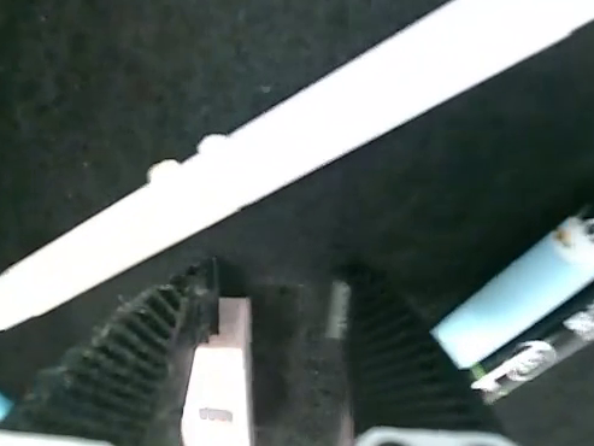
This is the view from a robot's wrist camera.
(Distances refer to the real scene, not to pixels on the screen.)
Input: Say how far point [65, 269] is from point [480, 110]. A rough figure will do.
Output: Around 9 cm, point to point.
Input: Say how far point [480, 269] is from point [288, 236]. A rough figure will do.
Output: Around 4 cm, point to point.
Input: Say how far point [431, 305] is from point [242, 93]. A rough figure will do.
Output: Around 7 cm, point to point.
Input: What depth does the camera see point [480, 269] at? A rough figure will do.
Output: It's roughly 12 cm from the lens.
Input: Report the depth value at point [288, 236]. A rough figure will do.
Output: The camera is 11 cm from point [288, 236].
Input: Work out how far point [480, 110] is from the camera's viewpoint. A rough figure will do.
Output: Close to 9 cm.
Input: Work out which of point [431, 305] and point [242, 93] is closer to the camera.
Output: Point [242, 93], I think.
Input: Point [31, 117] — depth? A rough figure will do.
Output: Around 10 cm.
